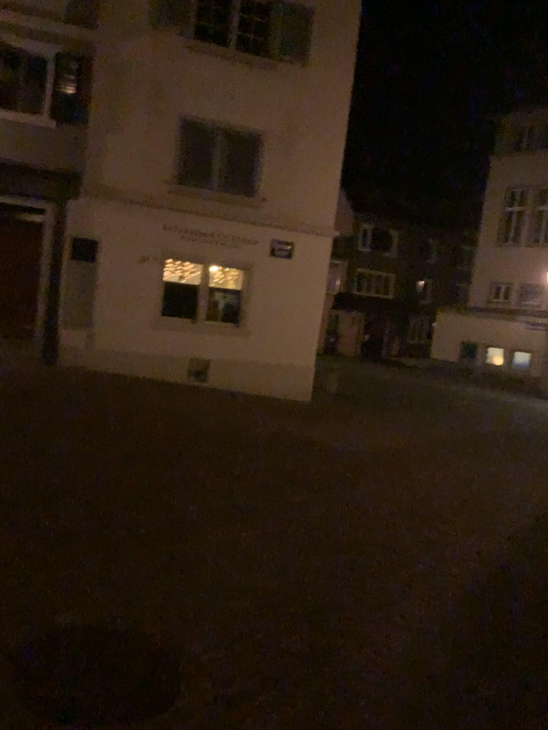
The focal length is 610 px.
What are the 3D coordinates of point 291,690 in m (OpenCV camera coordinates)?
(0.08, 1.52, 2.79)

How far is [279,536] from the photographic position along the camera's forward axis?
468 centimetres

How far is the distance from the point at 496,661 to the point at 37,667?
7.97 ft

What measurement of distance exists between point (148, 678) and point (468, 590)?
102 inches

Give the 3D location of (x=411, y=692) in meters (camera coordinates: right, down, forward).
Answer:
(0.68, 1.65, 2.99)

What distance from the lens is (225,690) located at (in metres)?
2.70

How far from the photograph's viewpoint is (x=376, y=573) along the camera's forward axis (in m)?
4.36

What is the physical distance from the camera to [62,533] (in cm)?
395

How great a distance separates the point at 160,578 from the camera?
11.8 feet

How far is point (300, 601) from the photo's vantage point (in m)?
3.69

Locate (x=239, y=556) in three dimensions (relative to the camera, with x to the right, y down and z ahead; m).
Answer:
(-0.23, 1.36, 4.17)

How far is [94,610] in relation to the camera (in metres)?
3.11

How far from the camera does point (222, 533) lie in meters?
4.50

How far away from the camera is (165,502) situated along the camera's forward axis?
16.0 feet
